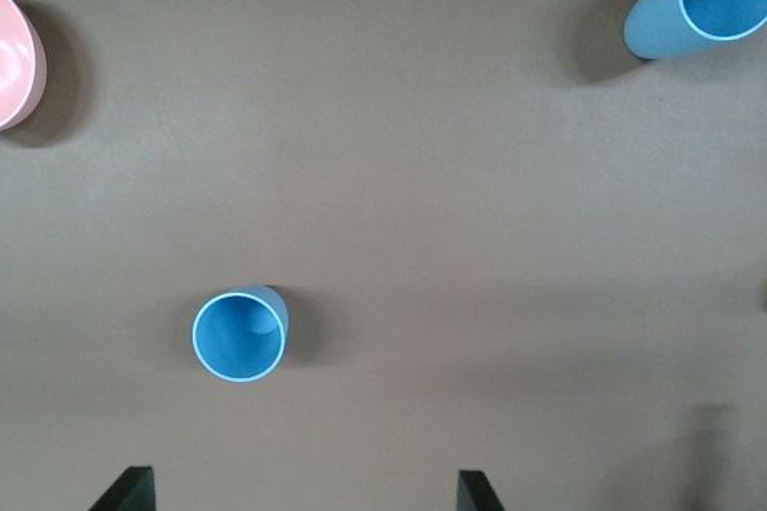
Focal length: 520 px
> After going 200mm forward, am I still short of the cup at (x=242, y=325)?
yes
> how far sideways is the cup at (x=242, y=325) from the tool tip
About 90mm left, I think.
